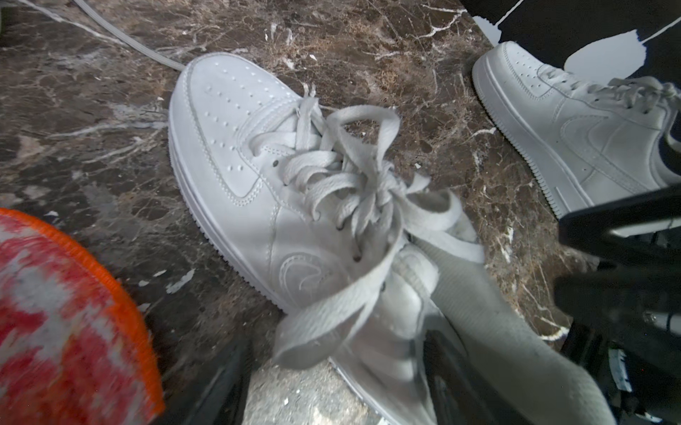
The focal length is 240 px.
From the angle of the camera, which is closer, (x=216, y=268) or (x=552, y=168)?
(x=216, y=268)

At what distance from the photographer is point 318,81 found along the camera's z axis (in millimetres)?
249

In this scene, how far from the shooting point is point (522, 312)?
0.244 meters

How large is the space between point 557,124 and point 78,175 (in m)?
0.458

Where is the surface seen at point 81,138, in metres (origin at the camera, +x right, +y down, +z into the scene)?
(-0.168, -0.042, 0.158)

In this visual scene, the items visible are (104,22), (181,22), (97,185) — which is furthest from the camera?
(181,22)

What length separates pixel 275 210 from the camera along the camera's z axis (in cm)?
13.4

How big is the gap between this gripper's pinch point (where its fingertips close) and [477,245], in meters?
0.070

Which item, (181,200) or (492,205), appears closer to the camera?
(181,200)

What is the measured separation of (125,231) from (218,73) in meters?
0.111

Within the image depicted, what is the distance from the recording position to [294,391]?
0.155 metres

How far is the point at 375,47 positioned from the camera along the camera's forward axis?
302 millimetres

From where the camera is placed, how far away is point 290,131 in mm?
148

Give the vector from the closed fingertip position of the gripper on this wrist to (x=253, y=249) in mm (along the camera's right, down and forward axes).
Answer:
(-45, -28, 38)

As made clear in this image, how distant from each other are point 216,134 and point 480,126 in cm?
33.2

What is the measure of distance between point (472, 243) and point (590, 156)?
29.7 cm

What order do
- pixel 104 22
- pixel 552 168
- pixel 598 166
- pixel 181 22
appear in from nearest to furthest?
pixel 104 22 < pixel 181 22 < pixel 598 166 < pixel 552 168

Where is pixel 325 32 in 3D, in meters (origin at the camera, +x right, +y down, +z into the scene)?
(-0.010, -0.190, 0.278)

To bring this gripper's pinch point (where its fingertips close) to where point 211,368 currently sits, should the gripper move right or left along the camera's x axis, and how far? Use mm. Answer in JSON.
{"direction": "left", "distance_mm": 38}

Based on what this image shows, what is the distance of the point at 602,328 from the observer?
0.083m

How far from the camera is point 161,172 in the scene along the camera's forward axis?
6.64 inches

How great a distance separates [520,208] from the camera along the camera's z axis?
0.978 ft

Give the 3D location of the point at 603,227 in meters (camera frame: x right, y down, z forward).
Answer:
(0.112, 0.008, 0.099)

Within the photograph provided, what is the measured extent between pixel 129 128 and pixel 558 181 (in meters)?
0.456

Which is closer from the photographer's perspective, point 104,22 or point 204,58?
point 204,58

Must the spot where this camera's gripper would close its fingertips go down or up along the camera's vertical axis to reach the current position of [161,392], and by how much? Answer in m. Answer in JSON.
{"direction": "down", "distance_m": 0.037}

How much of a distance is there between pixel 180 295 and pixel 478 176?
318mm
